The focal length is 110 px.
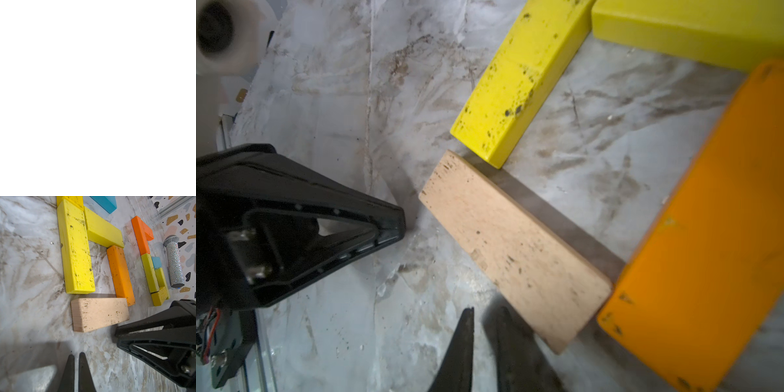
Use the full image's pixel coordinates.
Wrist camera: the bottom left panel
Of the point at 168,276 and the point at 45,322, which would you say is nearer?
the point at 45,322

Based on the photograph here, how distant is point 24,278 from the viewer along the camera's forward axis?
0.075 meters

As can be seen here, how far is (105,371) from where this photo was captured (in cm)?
12.6

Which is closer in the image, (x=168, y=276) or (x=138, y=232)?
(x=138, y=232)

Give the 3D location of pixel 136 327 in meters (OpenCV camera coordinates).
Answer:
(0.044, 0.038, 0.146)

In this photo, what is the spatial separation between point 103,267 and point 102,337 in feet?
0.300

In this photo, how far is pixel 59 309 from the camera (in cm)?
9.4

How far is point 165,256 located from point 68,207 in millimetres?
569

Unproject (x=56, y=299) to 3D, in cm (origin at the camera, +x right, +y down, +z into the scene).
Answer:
(-3.8, 0.5, 9.5)

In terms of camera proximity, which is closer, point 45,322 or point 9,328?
point 9,328

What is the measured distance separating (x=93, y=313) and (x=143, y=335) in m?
0.062

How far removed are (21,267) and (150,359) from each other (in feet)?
0.520

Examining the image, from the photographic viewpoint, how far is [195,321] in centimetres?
14.1

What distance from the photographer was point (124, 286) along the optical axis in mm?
175

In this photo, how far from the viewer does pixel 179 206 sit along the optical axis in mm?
716

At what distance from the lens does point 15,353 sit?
62mm

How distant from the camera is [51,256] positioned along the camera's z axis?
99mm
